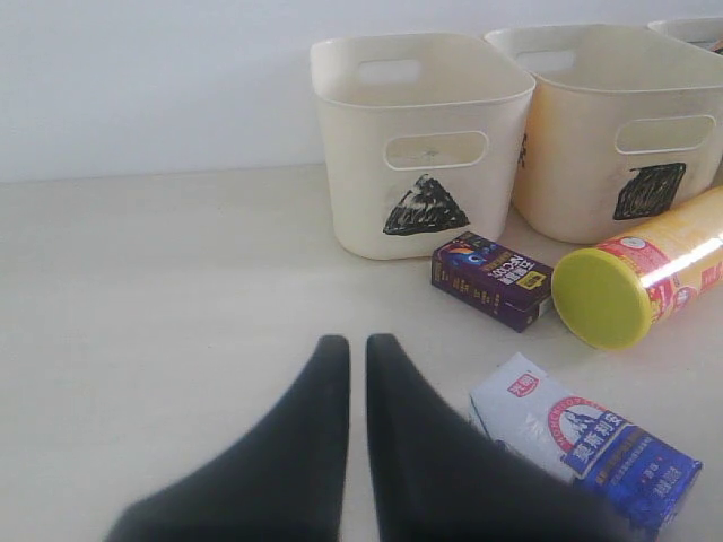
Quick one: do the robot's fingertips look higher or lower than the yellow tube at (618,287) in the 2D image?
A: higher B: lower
B
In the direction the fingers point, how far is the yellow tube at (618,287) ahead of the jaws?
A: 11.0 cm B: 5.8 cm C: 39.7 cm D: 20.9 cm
D
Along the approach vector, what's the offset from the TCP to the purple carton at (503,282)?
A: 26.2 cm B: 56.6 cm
A
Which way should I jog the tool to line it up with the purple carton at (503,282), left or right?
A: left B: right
B
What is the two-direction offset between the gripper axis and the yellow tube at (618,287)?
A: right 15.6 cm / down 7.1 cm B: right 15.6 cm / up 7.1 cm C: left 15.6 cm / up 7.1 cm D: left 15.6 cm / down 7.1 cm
A
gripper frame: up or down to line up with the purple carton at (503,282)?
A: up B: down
B
